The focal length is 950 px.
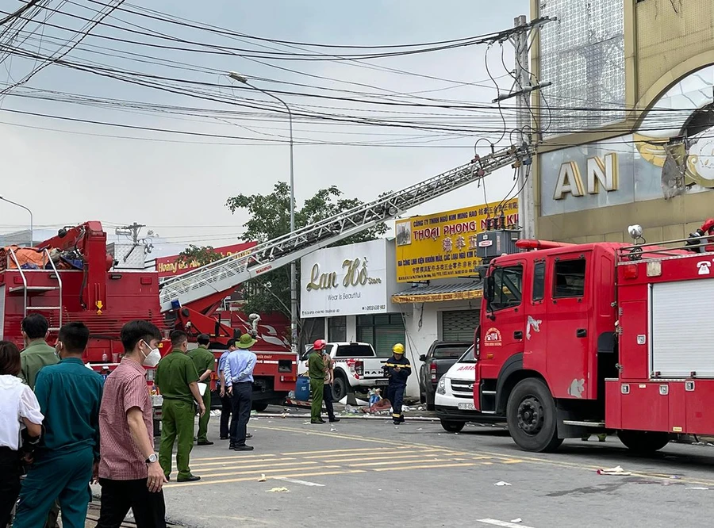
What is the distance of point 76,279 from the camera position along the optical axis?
1568cm

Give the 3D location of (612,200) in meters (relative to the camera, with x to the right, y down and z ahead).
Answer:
(6.32, -1.56, 23.61)

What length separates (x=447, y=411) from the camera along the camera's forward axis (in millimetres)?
17875

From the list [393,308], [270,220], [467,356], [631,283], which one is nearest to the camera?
[631,283]

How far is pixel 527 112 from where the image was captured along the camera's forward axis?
24.3 meters

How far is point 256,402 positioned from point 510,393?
10.6 meters

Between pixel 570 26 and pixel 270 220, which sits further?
pixel 270 220

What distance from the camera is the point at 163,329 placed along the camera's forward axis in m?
17.8

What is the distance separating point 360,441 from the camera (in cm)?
1614

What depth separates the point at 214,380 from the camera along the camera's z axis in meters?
21.8

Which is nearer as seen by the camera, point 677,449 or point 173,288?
point 677,449

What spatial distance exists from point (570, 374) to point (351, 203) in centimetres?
2708

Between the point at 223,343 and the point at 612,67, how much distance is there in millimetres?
11870

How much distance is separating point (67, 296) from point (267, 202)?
78.7 ft

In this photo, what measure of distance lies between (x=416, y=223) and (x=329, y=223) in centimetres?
298

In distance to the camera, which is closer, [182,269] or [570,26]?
[570,26]

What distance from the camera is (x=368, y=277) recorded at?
32.8 meters

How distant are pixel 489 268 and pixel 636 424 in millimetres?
3689

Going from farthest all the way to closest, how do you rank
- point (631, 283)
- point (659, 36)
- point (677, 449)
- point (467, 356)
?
point (659, 36)
point (467, 356)
point (677, 449)
point (631, 283)

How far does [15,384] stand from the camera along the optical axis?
6375 mm

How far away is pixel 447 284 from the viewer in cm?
3036

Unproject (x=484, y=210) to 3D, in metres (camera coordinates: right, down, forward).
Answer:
(3.83, -1.61, 28.66)

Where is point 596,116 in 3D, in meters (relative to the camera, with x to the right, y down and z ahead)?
(6.04, -3.73, 24.03)
